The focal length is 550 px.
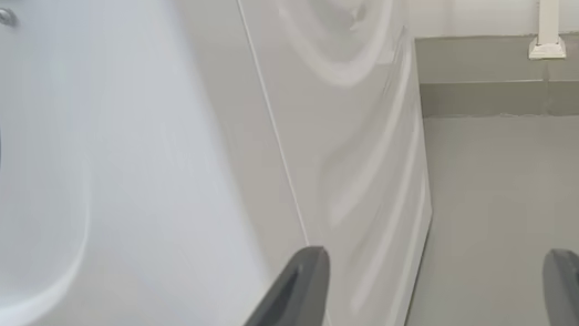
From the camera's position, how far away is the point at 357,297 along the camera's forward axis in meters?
0.455

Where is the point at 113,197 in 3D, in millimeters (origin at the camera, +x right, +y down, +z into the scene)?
(-91, 19, 317)

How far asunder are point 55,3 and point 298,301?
0.214 m

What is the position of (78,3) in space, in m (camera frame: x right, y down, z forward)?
(-0.085, -0.065, 0.258)

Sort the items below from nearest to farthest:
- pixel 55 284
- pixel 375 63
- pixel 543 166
1. pixel 55 284
2. pixel 375 63
3. pixel 543 166

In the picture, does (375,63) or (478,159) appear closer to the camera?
(375,63)

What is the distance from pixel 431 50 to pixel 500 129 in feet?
0.950

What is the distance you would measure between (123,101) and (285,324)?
210mm

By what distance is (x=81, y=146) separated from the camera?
30.9cm

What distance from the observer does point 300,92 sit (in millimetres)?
354

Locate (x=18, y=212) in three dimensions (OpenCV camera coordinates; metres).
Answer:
(-0.167, 0.033, 0.385)

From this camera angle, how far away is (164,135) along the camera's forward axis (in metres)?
0.280

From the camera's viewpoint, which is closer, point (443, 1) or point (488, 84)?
point (488, 84)

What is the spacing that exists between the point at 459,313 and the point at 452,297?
0.089 feet

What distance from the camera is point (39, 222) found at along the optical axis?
38.1 centimetres

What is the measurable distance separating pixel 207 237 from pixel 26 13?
0.134 meters

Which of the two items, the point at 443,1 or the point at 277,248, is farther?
the point at 443,1

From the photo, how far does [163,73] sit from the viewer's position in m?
0.261

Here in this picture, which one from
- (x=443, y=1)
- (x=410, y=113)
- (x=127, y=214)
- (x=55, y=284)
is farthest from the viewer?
(x=443, y=1)

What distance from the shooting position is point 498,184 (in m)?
0.841

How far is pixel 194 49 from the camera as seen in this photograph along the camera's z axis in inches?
10.15

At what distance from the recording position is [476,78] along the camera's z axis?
41.20 inches
